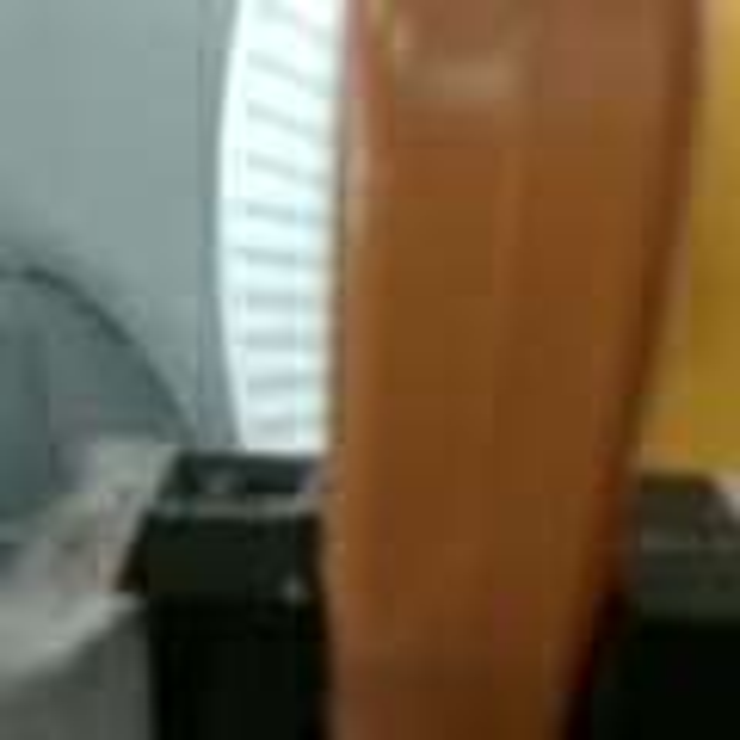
pixel (138, 379) depth value:
26.0 centimeters
pixel (120, 95) depth value:
24.0 centimeters
pixel (52, 471) depth value:
29.4 centimeters
pixel (101, 89) depth value:
24.5 centimeters
pixel (83, 311) depth value:
27.6 centimeters
pixel (317, 360) depth value:
18.5 centimeters
pixel (255, 163) depth from viewpoint:
17.9 centimeters
est. distance pixel (52, 471) to pixel (255, 163):
15.6 centimeters
